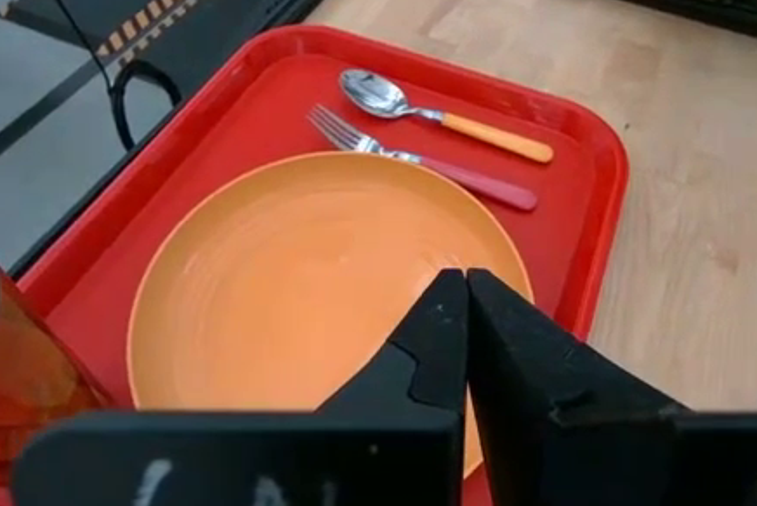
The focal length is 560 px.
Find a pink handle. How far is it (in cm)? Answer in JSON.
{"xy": [506, 192], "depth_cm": 44.4}
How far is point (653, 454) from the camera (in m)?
0.040
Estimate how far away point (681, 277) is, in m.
0.412
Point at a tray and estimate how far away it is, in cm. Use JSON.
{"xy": [240, 127], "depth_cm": 48.1}
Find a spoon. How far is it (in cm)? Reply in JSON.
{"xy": [370, 89], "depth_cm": 49.3}
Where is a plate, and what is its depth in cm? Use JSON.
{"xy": [294, 268], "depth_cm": 39.2}
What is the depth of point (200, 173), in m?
0.449
